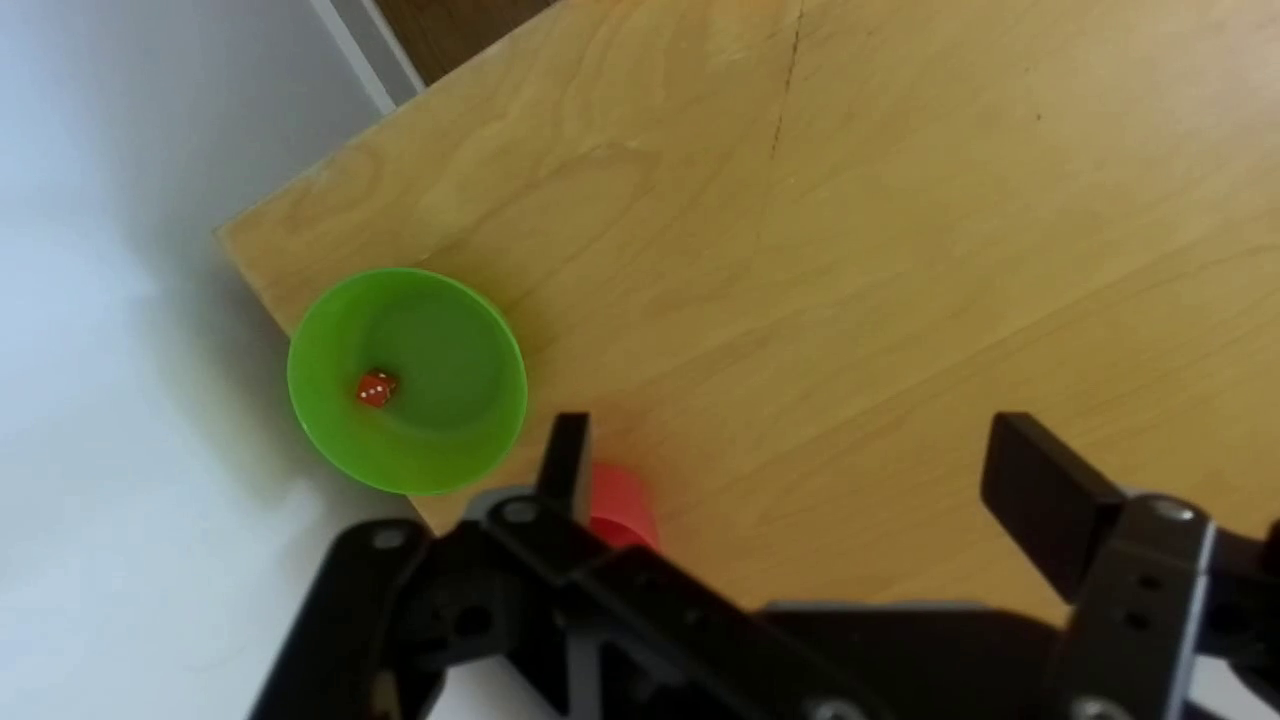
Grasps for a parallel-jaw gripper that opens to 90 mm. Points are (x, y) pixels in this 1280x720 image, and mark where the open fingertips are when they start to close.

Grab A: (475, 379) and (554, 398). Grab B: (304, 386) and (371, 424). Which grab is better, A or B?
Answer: A

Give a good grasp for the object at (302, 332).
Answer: [[324, 274], [385, 331]]

